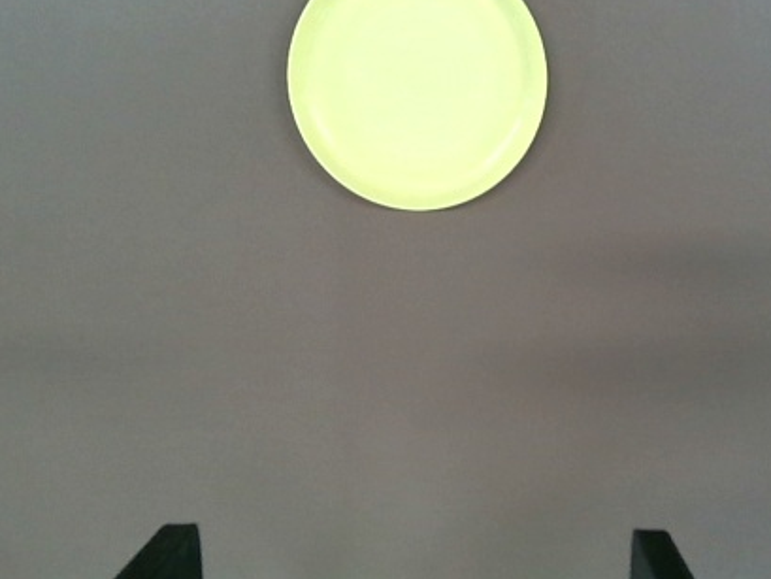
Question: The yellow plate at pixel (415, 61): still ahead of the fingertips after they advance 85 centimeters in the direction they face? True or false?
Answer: false

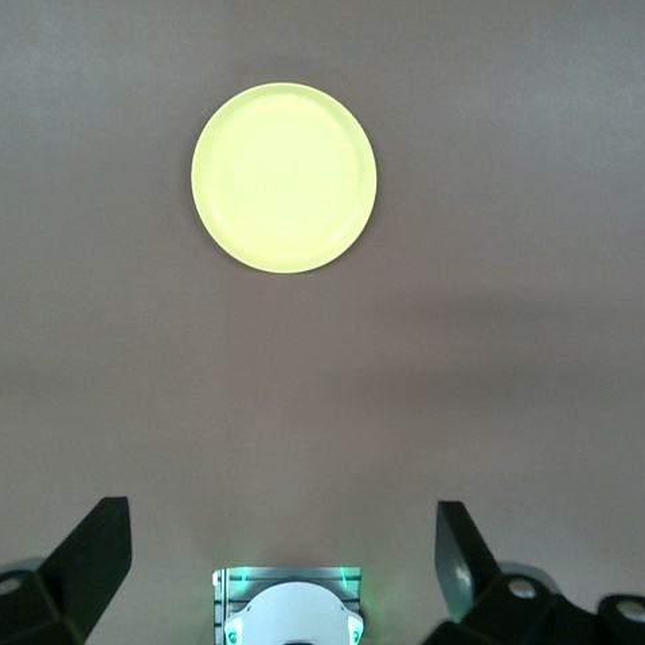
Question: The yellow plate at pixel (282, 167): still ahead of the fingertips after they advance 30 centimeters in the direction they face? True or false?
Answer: true

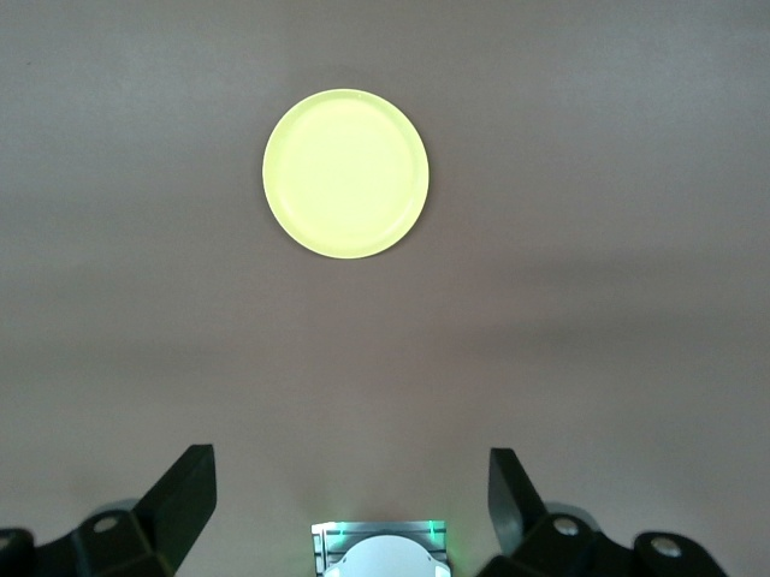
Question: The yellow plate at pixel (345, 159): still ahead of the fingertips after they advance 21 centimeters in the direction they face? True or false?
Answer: true

